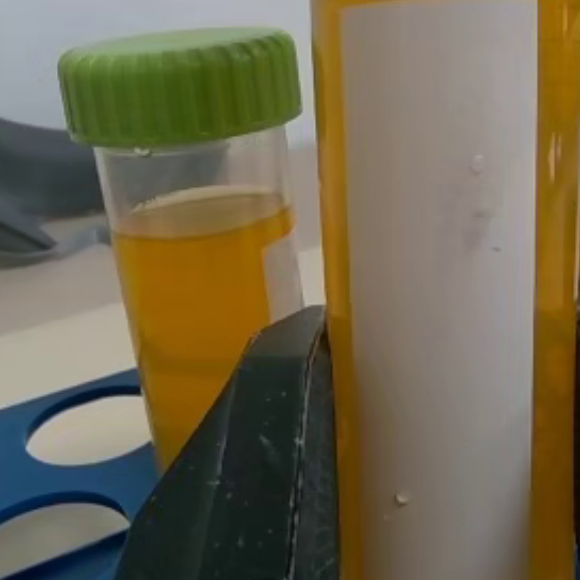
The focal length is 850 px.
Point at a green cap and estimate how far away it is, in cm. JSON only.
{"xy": [165, 90], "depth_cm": 11.7}
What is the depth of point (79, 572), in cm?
18.6
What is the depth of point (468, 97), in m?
0.07
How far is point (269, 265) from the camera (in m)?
0.13
